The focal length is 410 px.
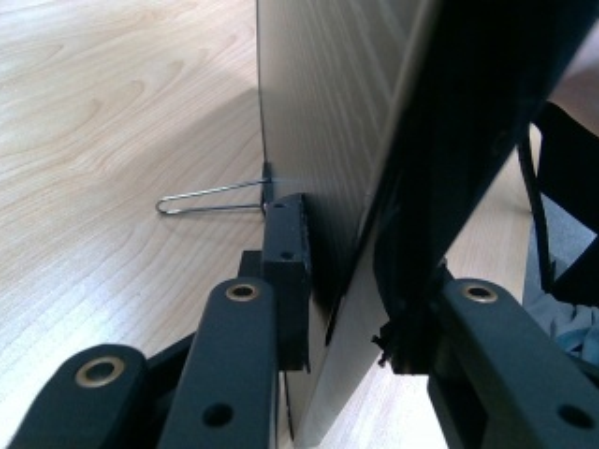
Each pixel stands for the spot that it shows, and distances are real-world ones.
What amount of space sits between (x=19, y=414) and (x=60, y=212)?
0.352 ft

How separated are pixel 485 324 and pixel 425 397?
205 mm

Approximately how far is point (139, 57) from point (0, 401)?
27.0 centimetres

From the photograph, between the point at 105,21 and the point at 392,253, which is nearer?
the point at 392,253

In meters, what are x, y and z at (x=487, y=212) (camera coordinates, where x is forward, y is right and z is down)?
(0.388, 0.179, -0.012)

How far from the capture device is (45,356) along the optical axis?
0.607 feet

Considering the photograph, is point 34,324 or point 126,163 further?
point 126,163

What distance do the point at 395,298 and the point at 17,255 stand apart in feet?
0.692

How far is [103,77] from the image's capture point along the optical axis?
1.000 ft

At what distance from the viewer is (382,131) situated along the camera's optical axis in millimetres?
52

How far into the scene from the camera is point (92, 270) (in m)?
0.216

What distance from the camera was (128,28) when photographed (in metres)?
0.350

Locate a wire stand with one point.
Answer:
(210, 195)

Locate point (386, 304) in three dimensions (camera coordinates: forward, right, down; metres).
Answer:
(0.074, 0.016, 0.014)

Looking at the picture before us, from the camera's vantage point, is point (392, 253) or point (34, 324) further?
point (34, 324)

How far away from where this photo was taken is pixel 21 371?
0.585ft

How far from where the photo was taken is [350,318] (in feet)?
0.263

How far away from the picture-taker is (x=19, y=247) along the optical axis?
0.209 meters
